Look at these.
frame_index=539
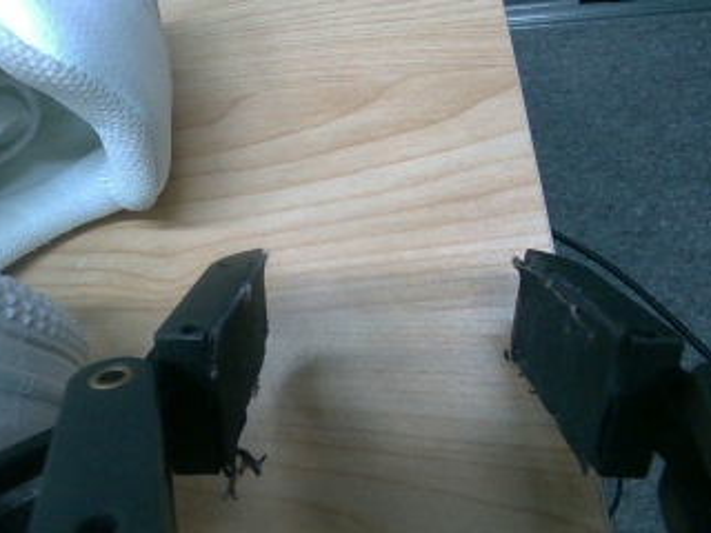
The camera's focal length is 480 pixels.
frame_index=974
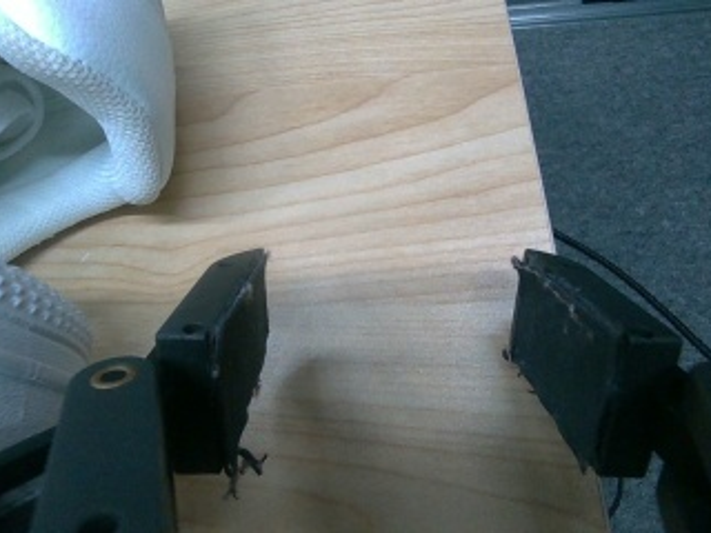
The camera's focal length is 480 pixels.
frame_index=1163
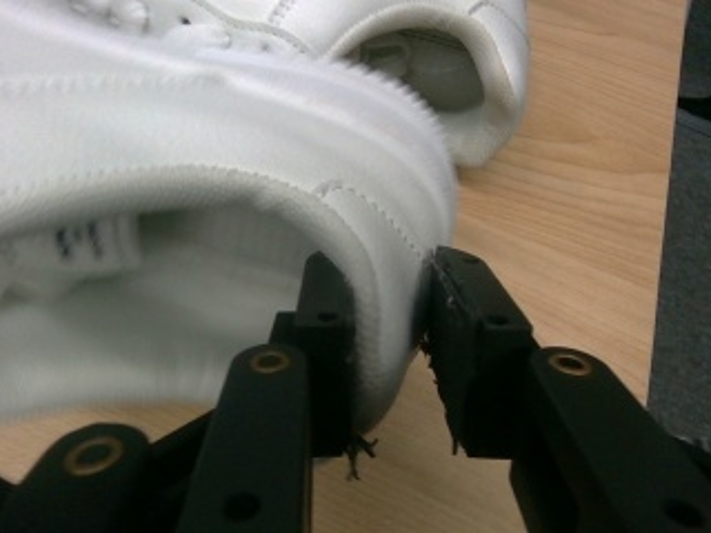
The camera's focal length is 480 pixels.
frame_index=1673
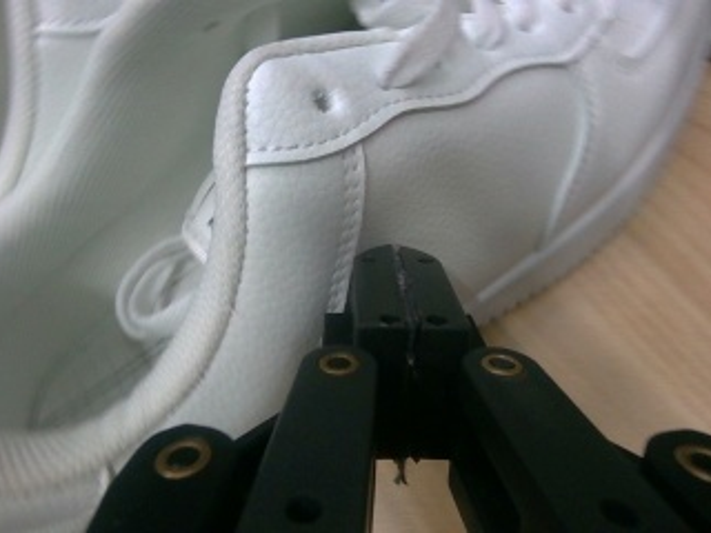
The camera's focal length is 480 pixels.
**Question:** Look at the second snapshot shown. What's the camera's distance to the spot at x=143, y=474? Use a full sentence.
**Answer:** The spot at x=143, y=474 appears at a camera distance of 5.0 centimeters.

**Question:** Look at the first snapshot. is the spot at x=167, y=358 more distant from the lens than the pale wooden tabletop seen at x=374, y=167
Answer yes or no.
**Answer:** No.

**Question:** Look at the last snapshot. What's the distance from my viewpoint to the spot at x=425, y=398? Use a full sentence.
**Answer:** The depth of the spot at x=425, y=398 is 8.2 centimeters.

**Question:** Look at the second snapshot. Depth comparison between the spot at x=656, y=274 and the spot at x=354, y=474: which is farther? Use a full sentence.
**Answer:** Of the pair the spot at x=656, y=274 and the spot at x=354, y=474, the one farther out is the spot at x=656, y=274.

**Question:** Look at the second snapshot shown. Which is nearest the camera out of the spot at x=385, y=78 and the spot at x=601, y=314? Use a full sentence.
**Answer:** Checking the spot at x=385, y=78 against the spot at x=601, y=314, the one with less depth is the spot at x=601, y=314.

